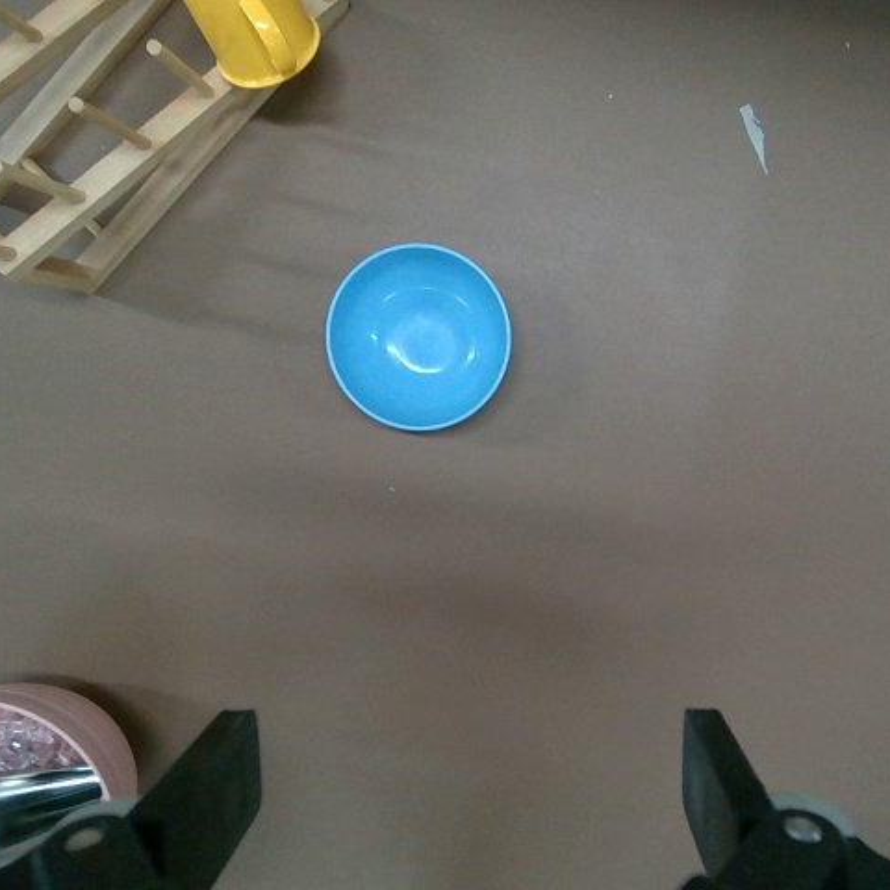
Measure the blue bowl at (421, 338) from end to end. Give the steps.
Actual size: about 13.6 cm
Edges: (335, 295), (501, 378)
Apparent size = sqrt((501 - 335)^2 + (378 - 295)^2) = 186 px
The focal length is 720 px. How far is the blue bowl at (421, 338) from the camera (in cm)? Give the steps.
Depth = focal length * actual size / apparent size = 720 * 13.6 / 186 = 52.6 cm
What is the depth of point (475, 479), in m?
0.59
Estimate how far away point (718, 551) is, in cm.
59.3
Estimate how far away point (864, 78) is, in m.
0.55
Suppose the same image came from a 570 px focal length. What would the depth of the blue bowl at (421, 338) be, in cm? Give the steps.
Depth = focal length * actual size / apparent size = 570 * 13.6 / 186 = 41.7 cm
